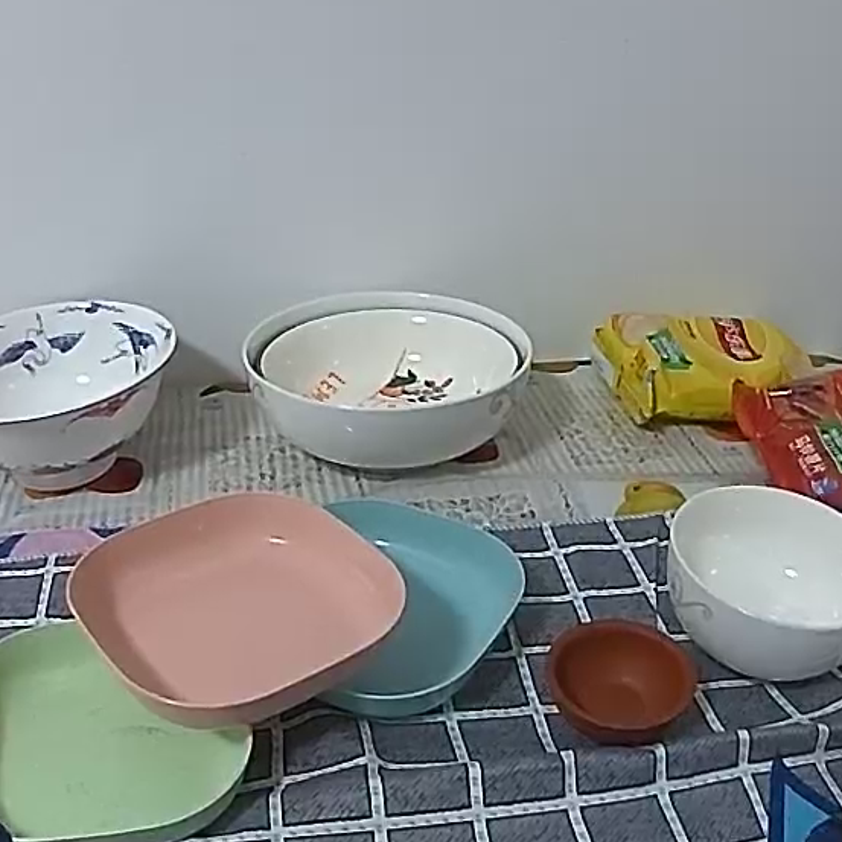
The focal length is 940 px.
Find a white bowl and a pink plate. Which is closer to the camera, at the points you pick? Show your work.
White bowl: pixel (777, 583), depth ≈ 50.1 cm
Pink plate: pixel (227, 611), depth ≈ 45.5 cm
Comparison: 45.5 < 50.1
Closer to the camera: pink plate
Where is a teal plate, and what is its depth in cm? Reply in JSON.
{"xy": [465, 583], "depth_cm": 50.9}
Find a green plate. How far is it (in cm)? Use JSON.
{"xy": [49, 748], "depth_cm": 41.6}
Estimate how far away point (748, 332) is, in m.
0.704
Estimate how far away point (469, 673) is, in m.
0.437
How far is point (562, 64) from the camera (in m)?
0.635
